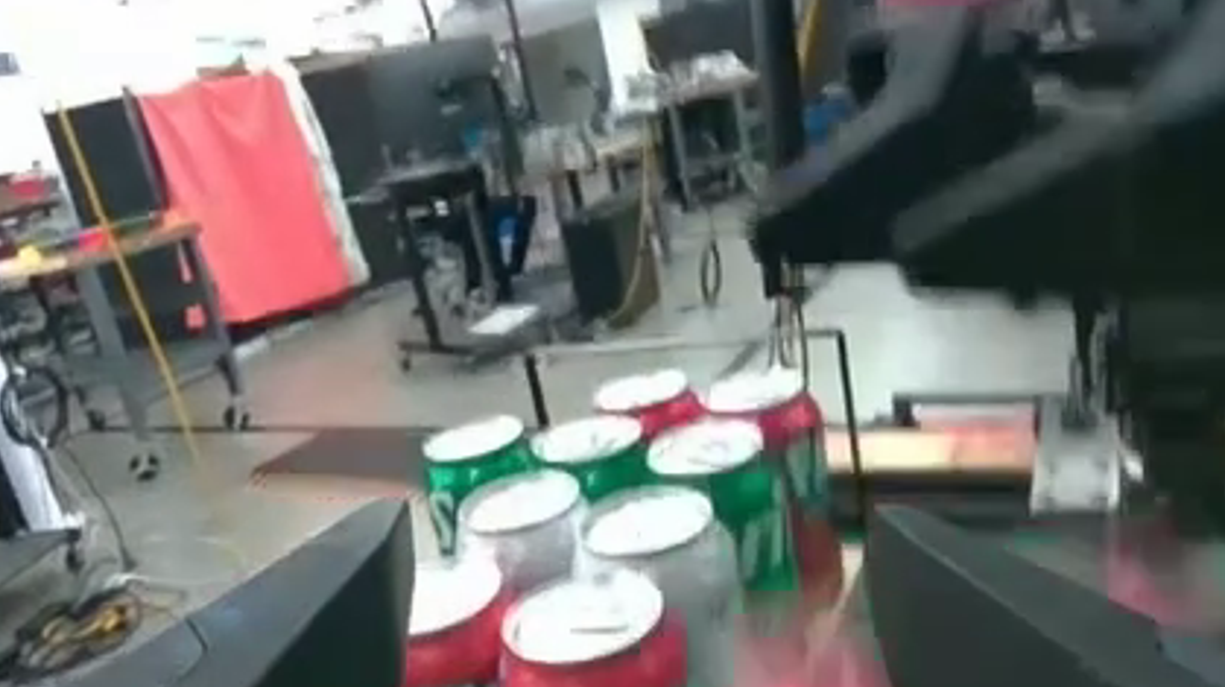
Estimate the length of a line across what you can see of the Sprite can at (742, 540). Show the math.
Real size ≈ 8.8 cm
Edges: (694, 424), (771, 607)
Size in the image = √((771 − 694)² + (607 − 424)²) = 199 px
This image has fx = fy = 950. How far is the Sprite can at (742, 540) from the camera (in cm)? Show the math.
Distance from the camera = focal length × real size ÷ size in the image = 950 × 8.8 ÷ 199 = 42.0 cm
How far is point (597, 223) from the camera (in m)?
4.45
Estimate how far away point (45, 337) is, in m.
4.56
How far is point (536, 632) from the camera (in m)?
0.31
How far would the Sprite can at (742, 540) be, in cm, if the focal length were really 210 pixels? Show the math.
Distance from the camera = focal length × real size ÷ size in the image = 210 × 8.8 ÷ 199 = 9.3 cm
